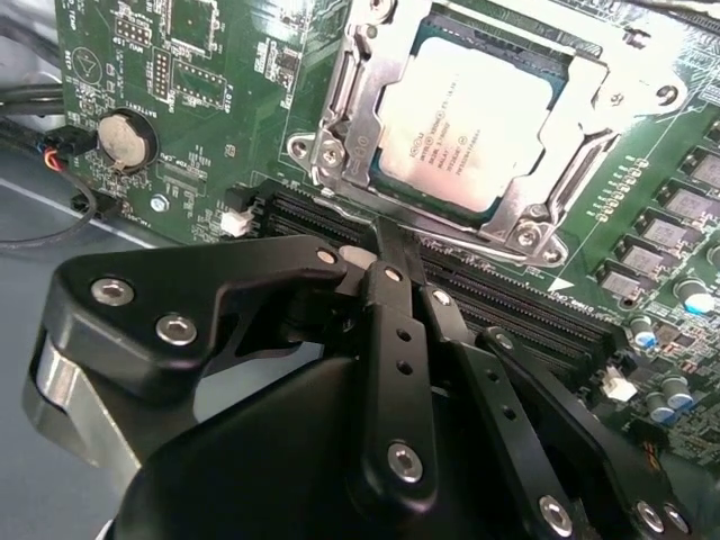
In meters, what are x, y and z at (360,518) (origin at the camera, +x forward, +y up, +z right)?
(0.062, -0.035, 0.000)

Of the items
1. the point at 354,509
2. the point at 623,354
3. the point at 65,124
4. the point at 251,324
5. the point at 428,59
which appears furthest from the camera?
the point at 65,124

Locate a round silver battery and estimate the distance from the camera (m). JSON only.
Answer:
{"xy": [124, 138], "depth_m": 0.166}

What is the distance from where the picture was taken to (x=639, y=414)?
17.9cm

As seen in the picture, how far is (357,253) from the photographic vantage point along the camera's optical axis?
0.14 meters

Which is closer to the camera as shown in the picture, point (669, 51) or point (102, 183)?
point (669, 51)

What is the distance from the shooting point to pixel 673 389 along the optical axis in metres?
0.16

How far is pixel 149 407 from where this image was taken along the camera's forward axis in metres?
0.07

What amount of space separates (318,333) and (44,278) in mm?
115

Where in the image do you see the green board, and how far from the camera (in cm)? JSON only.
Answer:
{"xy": [203, 68], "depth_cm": 15.0}

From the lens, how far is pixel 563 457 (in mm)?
99

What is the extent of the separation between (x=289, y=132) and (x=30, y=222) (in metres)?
0.12

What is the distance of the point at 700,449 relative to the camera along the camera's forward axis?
18.0 centimetres

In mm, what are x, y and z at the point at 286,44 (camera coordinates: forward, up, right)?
(139, 70, -23)

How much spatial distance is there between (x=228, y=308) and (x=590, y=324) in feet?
0.42

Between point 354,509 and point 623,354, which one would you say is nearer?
point 354,509

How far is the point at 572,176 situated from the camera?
0.13 metres

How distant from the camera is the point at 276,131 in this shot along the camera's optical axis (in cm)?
15.5

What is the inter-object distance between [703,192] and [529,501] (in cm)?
11.0

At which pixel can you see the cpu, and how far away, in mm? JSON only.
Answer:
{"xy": [473, 119], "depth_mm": 129}
